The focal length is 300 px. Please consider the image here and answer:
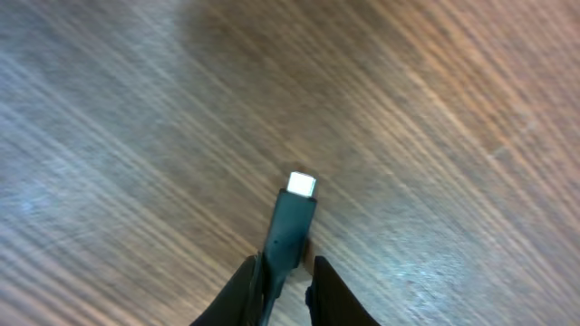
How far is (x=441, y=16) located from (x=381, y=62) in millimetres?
23

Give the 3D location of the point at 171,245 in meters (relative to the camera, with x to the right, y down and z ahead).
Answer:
(-0.038, 0.028, 0.097)

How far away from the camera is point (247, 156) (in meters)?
0.09

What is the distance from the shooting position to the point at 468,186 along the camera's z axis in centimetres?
10.0

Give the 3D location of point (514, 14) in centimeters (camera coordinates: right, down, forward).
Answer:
(7.2, -4.7, 9.2)

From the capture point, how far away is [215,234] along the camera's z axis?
9.7cm

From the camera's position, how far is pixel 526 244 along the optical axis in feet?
0.35

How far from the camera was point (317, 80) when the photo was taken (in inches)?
3.58

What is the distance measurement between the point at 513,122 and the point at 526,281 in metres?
0.06

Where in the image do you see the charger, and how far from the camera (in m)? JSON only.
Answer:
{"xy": [292, 225], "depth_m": 0.095}

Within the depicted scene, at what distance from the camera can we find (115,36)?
8.5cm

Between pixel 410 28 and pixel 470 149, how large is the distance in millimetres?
45

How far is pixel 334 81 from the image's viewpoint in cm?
9.1

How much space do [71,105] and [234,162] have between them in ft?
0.17

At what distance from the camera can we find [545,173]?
101 mm
